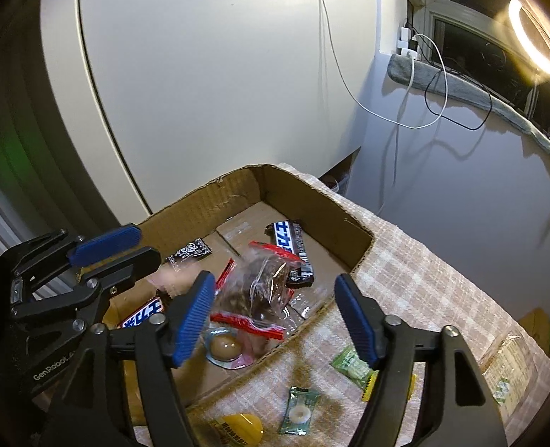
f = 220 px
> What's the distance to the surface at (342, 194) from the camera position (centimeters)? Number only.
78.9
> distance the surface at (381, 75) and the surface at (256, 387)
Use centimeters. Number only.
69.2
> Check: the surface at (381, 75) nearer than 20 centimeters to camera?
No.
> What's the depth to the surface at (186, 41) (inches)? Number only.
6.1
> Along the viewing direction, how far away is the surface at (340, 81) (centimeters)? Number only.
38.5
